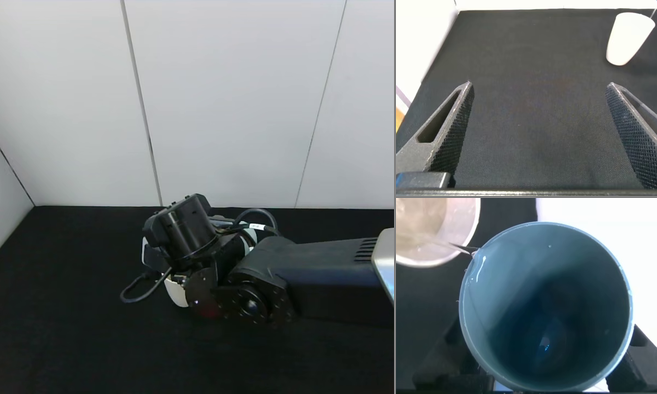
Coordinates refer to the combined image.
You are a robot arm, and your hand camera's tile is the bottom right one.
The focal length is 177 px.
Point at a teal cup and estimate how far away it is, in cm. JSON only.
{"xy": [546, 307], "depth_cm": 13.3}
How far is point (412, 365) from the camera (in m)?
0.226
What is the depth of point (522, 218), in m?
0.334
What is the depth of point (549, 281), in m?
0.116
